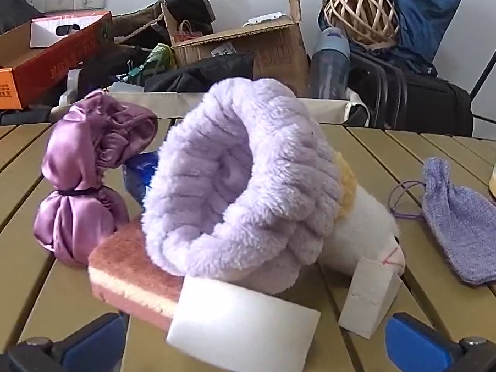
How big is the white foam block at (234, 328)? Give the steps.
Real size ≈ 5.6 cm
Edges: (175, 310), (307, 351)
Size in pixels = √((307 - 175)² + (351 - 310)²) = 138 px
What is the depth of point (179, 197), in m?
0.17
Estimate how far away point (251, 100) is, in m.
0.16
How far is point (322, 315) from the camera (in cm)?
22.5
